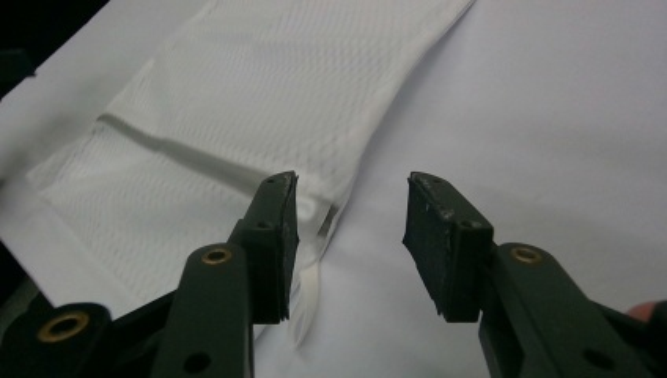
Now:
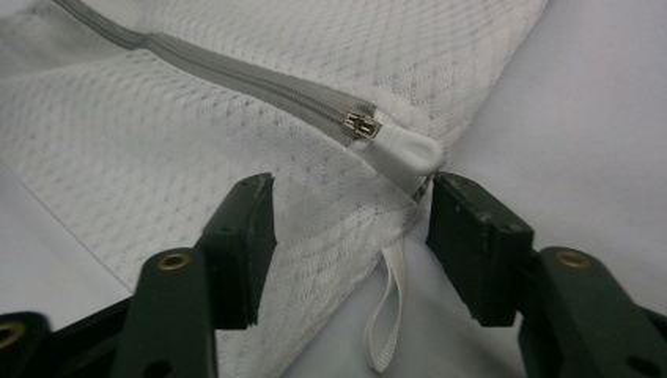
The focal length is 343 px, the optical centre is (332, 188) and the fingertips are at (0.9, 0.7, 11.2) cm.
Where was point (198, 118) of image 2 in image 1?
[195, 203]
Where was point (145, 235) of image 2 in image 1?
[166, 280]
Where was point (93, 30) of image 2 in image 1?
[130, 140]
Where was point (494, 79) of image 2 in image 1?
[373, 129]
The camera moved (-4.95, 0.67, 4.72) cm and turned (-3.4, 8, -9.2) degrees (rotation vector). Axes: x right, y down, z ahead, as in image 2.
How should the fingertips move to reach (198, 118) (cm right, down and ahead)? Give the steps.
In image 1: (195, 203)
Lens distortion: small
Corrected for the turn = (195, 203) rotated by (3.4, -8, 9.2) degrees = (137, 155)
Shift in x = 137 − 198 = -61 px
Pixels from centre = 137 − 332 = -195 px
Depth = (focal length × move right − pixels from centre × move ahead) / shift = (343 × (-4.95) − (-195) × 4.72) / (-61) = (-1697.85 − (-920.4)) / (-61) = -777.45 / (-61) = 12.7 cm
Right of the camera = (x − centre x) × depth / focal length = (198 − 332) × 12.7 / 343 = -5.0 cm
Down from the camera = (y − centre y) × depth / focal length = (118 − 188) × 12.7 / 343 = -2.6 cm
From the fingertips = (right, down, depth) − fingertips = (-5.0, -2.6, 12.7) − (0.9, 0.7, 11.2) = (-5.9, -3.3, 1.5) cm
Between the fingers? no
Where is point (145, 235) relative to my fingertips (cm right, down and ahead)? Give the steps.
In image 1: (166, 280)
Lens distortion: small
Corrected for the turn = (166, 280) rotated by (3.4, -8, 9.2) degrees = (93, 232)
Shift in x = 93 − 145 = -52 px
Pixels from centre = 93 − 332 = -239 px
Depth = (focal length × move right − pixels from centre × move ahead) / shift = (343 × (-4.95) − (-239) × 4.72) / (-52) = (-1697.85 − (-1128.08)) / (-52) = -569.77 / (-52) = 11.0 cm
Right of the camera = (x − centre x) × depth / focal length = (145 − 332) × 11.0 / 343 = -6.0 cm
Down from the camera = (y − centre y) × depth / focal length = (235 − 188) × 11.0 / 343 = 1.5 cm
From the fingertips = (right, down, depth) − fingertips = (-6.0, 1.5, 11.0) − (0.9, 0.7, 11.2) = (-6.9, 0.8, -0.2) cm
Between the fingers? no
